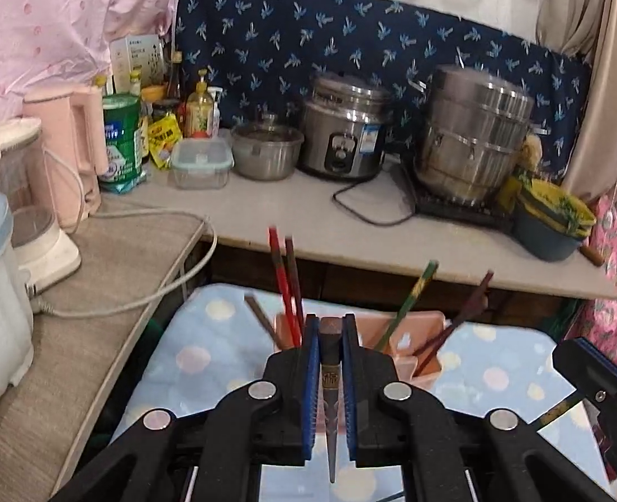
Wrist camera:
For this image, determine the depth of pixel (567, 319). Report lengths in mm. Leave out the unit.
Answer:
827
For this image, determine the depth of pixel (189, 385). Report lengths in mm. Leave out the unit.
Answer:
410
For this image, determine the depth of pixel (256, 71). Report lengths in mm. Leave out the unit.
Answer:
1025
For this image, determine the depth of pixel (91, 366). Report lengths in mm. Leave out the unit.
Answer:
332
